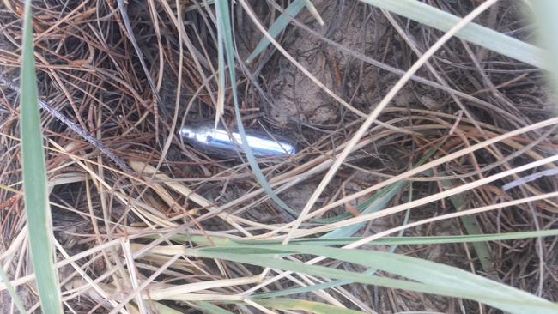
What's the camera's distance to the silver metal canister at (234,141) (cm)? 34.4 cm.
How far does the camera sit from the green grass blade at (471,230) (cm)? 33.9 cm.
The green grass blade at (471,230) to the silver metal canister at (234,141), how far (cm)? 13.4 cm.
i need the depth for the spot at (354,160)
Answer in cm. 34.8 cm.
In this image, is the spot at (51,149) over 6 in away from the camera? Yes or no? Yes.
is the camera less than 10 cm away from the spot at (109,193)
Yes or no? No.
